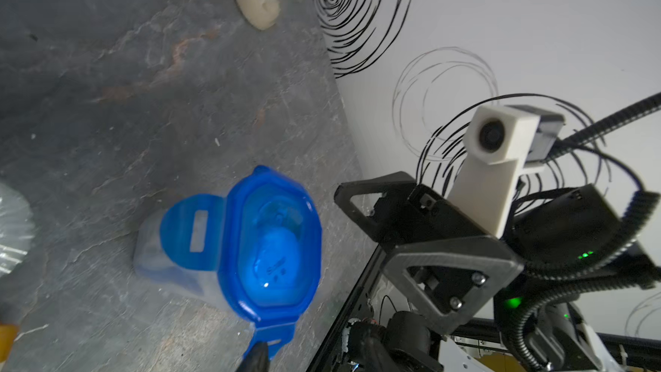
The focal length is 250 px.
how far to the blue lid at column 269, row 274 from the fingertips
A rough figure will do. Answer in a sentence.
The gap between the jaw tips and the blue lid at column 269, row 274 is about 5 cm.
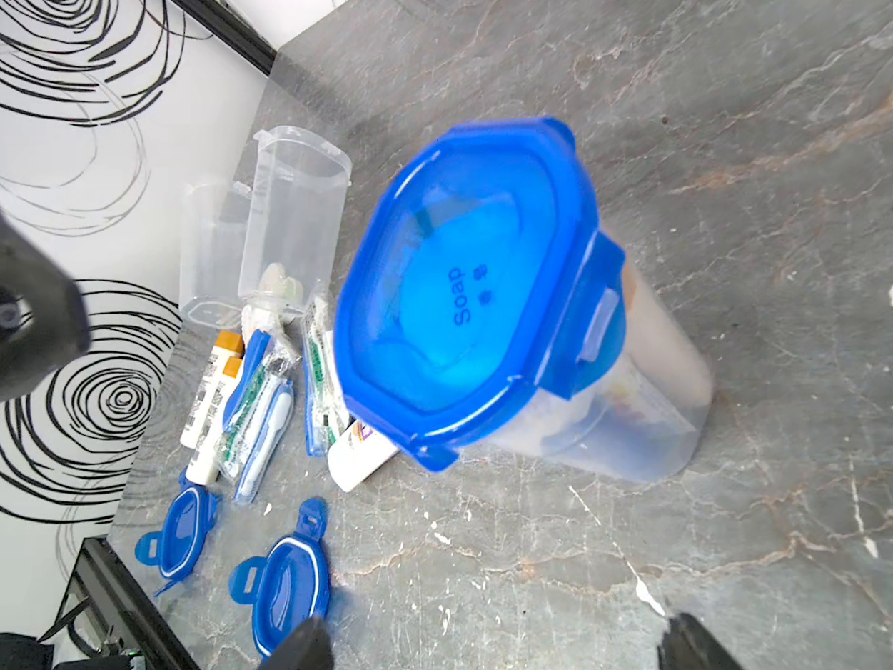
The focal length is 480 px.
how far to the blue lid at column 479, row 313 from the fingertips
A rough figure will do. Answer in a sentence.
The gap between the jaw tips and the blue lid at column 479, row 313 is about 7 cm.
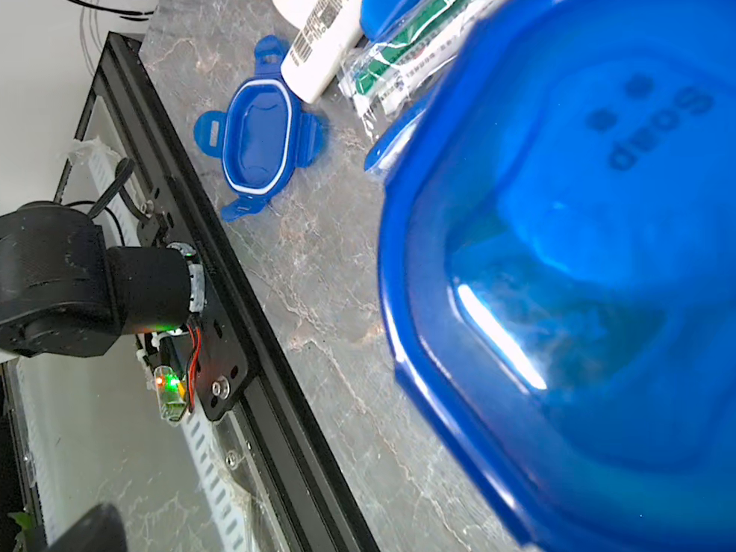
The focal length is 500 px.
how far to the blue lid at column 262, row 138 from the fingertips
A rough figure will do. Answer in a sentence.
The gap between the jaw tips and the blue lid at column 262, row 138 is about 30 cm.
